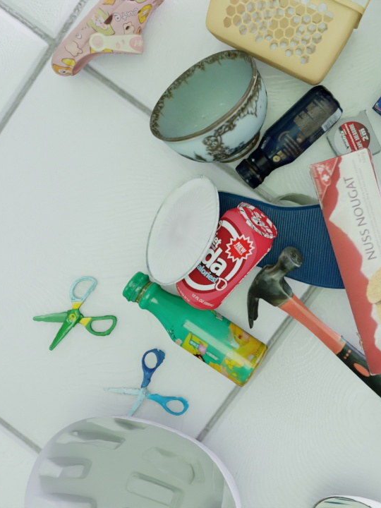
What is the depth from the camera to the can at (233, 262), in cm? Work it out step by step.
Edge pixels: (263, 212), (185, 301)
Real size parallel to the image plane ≈ 15.5 cm
Size in pixels = √((263 − 185)² + (301 − 212)²) = 118 px
Focal length ≈ 650 px
Distance from the camera = focal length × real size ÷ size in pixels = 650 × 15.5 ÷ 118 = 85.4 cm
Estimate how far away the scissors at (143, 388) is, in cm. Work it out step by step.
Edge pixels: (141, 358), (187, 410)
Real size parallel to the image plane ≈ 10.0 cm
Size in pixels = √((187 − 141)² + (410 − 358)²) = 69 px
Distance from the camera = focal length × real size ÷ size in pixels = 650 × 10.0 ÷ 69 = 94.2 cm
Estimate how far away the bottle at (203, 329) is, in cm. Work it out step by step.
Edge pixels: (128, 281), (255, 368)
Real size parallel to the image plane ≈ 21.2 cm
Size in pixels = √((255 − 128)² + (368 − 281)²) = 154 px
Distance from the camera = focal length × real size ÷ size in pixels = 650 × 21.2 ÷ 154 = 89.5 cm
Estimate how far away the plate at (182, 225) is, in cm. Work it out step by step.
Edge pixels: (207, 178), (155, 282)
Real size parallel to the image plane ≈ 15.5 cm
Size in pixels = √((207 − 155)² + (282 − 178)²) = 116 px
Distance from the camera = focal length × real size ÷ size in pixels = 650 × 15.5 ÷ 116 = 86.9 cm
